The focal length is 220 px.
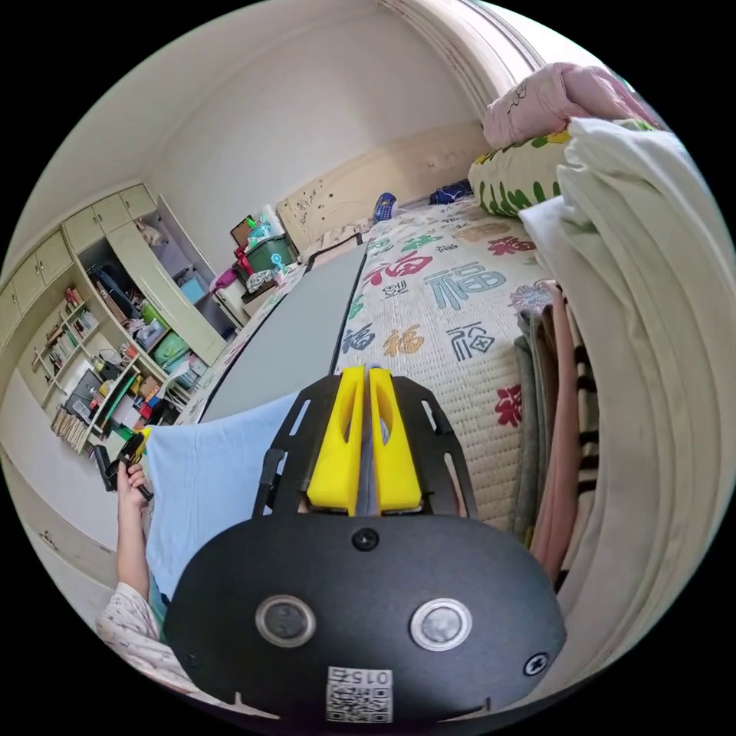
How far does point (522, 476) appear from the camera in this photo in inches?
6.63

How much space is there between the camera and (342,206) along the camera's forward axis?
1.929 metres

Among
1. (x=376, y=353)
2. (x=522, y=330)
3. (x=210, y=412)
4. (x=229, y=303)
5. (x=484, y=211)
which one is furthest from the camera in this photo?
(x=229, y=303)

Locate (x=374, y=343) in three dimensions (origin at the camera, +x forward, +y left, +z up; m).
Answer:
(0.449, -0.017, 0.060)

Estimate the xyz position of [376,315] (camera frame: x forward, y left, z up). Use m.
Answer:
(0.532, -0.024, 0.143)

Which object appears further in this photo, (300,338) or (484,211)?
(484,211)

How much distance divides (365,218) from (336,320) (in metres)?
1.938

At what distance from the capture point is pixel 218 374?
36.84 inches

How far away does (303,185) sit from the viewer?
1.840 metres

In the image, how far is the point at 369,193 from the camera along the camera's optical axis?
181.0 cm

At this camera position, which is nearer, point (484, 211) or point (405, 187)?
point (484, 211)

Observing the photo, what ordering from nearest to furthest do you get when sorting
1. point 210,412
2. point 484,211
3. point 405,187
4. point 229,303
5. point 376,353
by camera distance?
point 376,353, point 210,412, point 484,211, point 405,187, point 229,303

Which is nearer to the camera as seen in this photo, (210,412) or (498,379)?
(498,379)

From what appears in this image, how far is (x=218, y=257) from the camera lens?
244.2 centimetres

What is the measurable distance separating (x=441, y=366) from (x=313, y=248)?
7.035ft

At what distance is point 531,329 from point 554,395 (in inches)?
3.85

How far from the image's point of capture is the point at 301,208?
1991mm

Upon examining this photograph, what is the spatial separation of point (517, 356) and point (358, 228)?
6.642ft

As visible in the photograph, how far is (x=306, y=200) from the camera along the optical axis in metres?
1.936

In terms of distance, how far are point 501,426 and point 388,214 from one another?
226.1cm

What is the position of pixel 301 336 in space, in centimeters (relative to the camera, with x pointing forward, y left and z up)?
(61.9, 19.2, 10.5)

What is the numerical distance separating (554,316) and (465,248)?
557mm

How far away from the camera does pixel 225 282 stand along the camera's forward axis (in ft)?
7.330
